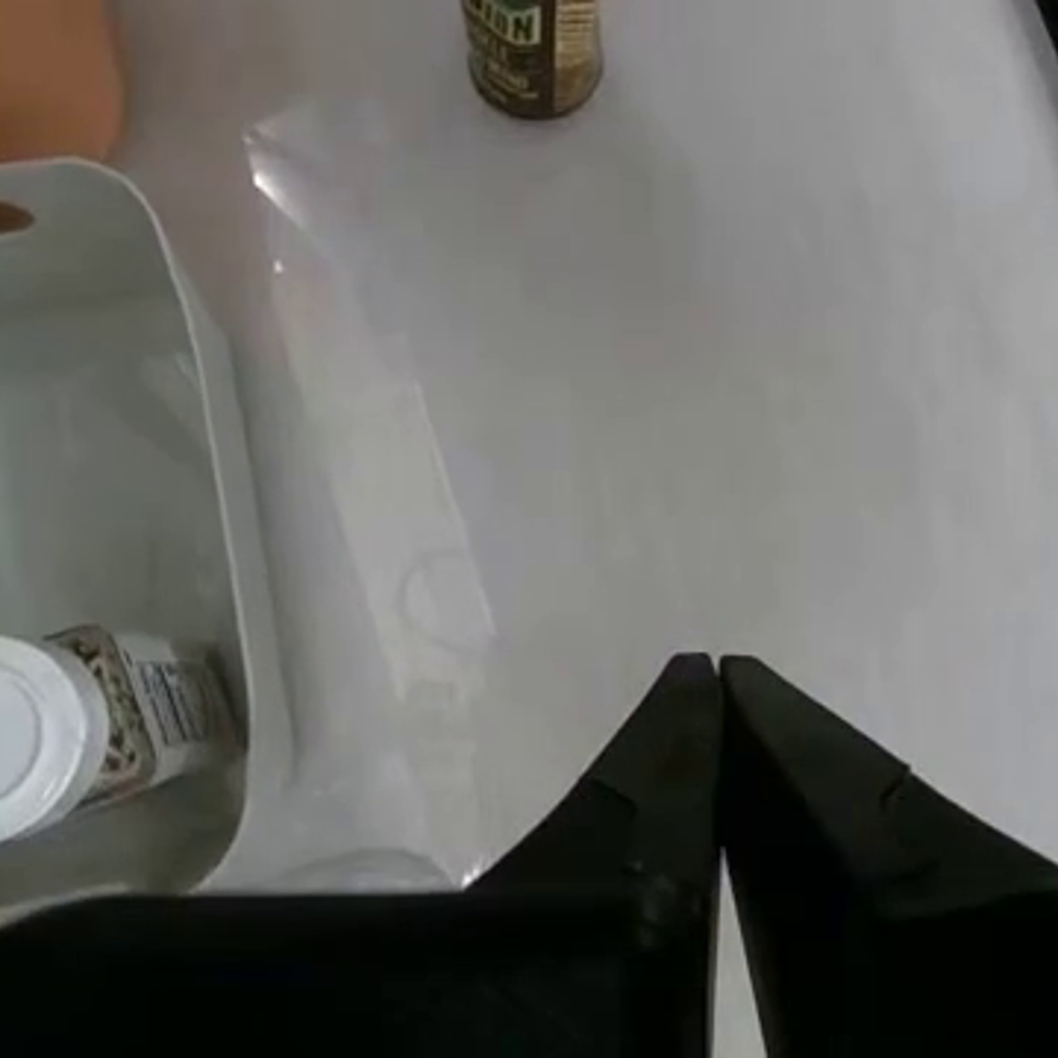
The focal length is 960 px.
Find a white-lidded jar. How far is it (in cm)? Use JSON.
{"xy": [24, 730], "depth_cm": 20.2}
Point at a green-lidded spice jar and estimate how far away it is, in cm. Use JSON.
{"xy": [536, 48], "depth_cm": 31.2}
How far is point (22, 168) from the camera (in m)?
0.245
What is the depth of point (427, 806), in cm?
31.6
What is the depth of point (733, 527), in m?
0.342
